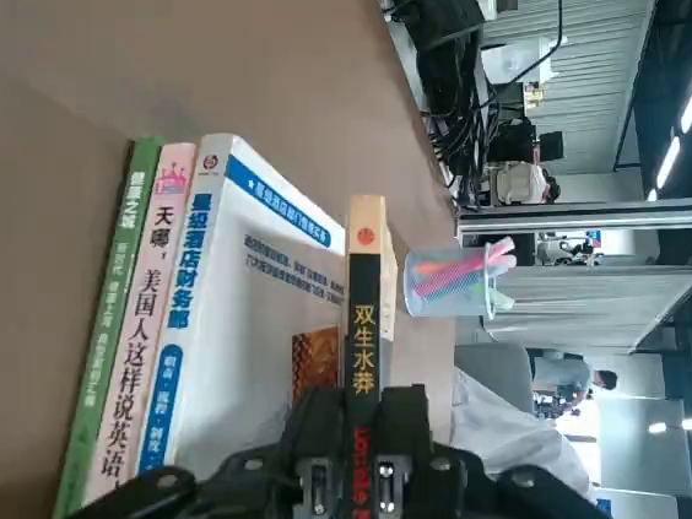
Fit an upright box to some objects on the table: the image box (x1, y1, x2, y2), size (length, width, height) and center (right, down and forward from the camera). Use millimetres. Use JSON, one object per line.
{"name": "pink book", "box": [85, 144, 196, 504], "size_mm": [127, 6, 28], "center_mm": [-79, 17, 179]}

